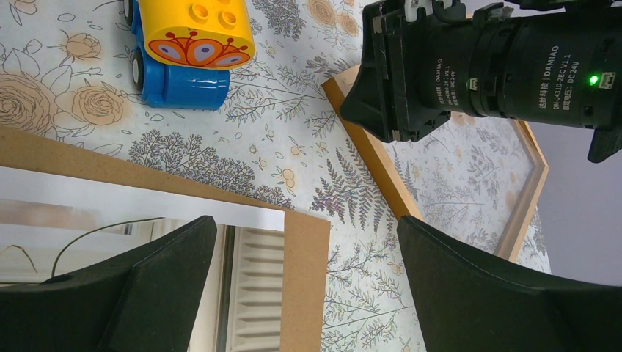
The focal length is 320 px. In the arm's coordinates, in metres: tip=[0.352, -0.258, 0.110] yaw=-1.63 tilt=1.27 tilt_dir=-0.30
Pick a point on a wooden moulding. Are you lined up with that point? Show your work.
Wooden moulding: at (337, 86)
Where the gripper would land if lowered vertically: (228, 239)
Error right in the picture ≈ 0.089 m
Error up in the picture ≈ 0.152 m
Picture right, in the arm's axes = (cos(yaw), sin(yaw)) = (cos(-1.63), sin(-1.63)) = (-0.059, -0.998)
Picture up, in the arm's axes = (-sin(yaw), cos(yaw)) = (0.998, -0.059)
Move = error right × picture right + error up × picture up = 0.089 × (-0.059, -0.998) + 0.152 × (0.998, -0.059) = (0.146, -0.098) m
Target = tip + move = (0.352, -0.258) + (0.146, -0.098) = (0.498, -0.356) m
Distance to move = √(0.146² + (-0.098)²) = 0.176 m
Lined up (within 0.02 m)? 0.176 ≥ 0.02, so no
